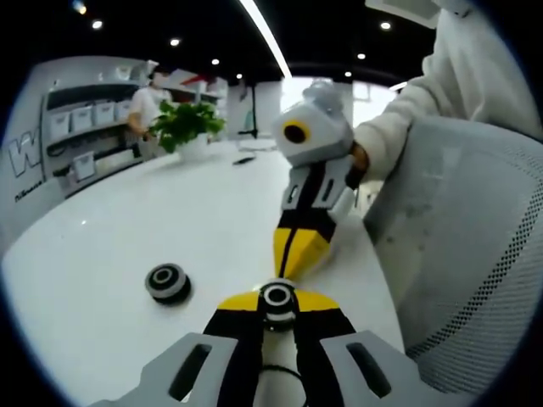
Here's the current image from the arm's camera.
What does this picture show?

A wrist-view camera looks over a white table where yellow-tipped grippers meet at a small round black and silver part, with a similar part lying nearby and a green plant and people beyond.

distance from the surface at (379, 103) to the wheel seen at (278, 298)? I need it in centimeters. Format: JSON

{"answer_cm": 581.1}

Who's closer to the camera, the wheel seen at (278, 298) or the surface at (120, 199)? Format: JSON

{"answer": "wheel seen at (278, 298)"}

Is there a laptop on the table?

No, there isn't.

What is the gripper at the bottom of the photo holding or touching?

A small round black and silver part.

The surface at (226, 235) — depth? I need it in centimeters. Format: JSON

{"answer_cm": 22.7}

